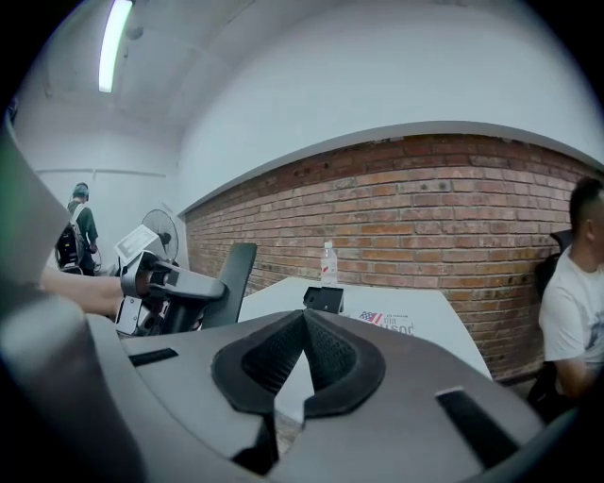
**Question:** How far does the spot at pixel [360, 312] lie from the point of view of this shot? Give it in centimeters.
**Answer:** 37.9 cm.

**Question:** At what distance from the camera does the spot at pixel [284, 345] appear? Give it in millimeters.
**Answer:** 80 mm.

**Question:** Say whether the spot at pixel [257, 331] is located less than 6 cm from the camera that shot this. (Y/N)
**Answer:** N.

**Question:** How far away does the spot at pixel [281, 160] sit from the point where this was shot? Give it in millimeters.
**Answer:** 736 mm.

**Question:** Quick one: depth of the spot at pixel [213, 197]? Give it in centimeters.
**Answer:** 137.9 cm.

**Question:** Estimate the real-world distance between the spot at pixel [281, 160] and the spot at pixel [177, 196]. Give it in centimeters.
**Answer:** 223.9 cm.

